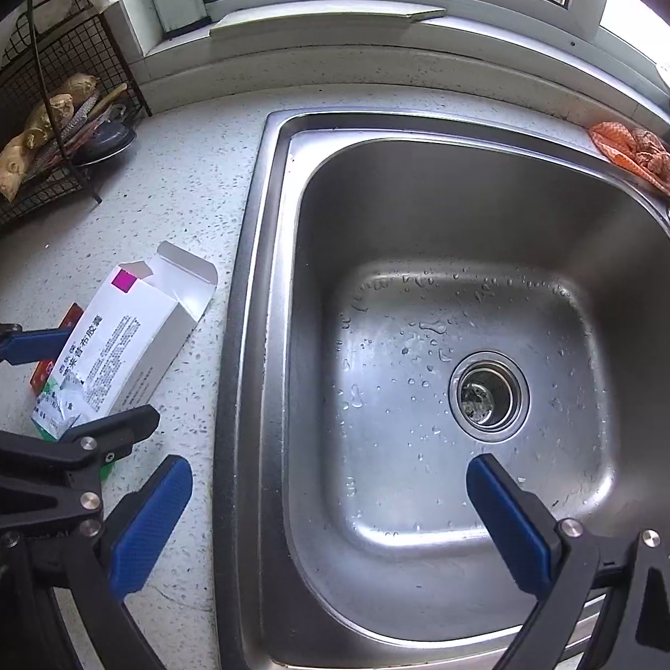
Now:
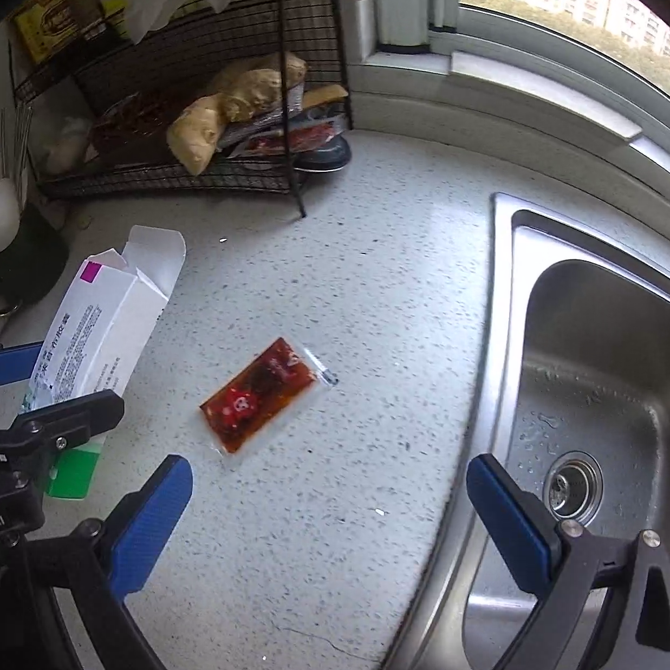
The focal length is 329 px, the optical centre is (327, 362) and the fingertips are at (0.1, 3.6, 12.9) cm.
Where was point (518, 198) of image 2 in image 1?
[296, 109]
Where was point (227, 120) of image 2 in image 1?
[28, 149]
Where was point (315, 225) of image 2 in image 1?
[107, 205]
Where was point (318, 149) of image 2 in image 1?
[95, 142]
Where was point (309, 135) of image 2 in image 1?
[89, 134]
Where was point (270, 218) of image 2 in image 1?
[77, 214]
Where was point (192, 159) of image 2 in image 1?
[2, 190]
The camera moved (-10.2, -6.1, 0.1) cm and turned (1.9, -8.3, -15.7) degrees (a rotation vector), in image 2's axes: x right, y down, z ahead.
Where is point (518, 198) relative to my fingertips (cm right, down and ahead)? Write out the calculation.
Same point in image 1: (296, 109)
Lens distortion: too large to triangulate
Depth ~ 22.9 cm
Right of the camera ~ 17.0 cm
Down from the camera ~ -14.5 cm
Offset = (right, down, depth) - fingertips = (17.0, -14.5, 22.9) - (0.1, 3.6, 12.9) = (16.9, -18.1, 10.0) cm
Is that point where the fingertips would close? no
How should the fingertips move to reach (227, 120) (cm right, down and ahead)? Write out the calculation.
Same point in image 1: (28, 149)
Lens distortion: too large to triangulate
Depth ~ 19.5 cm
Right of the camera ~ -7.7 cm
Down from the camera ~ -18.7 cm
Offset = (right, down, depth) - fingertips = (-7.7, -18.7, 19.5) - (0.1, 3.6, 12.9) = (-7.8, -22.3, 6.6) cm
Is that point where the fingertips would close? no
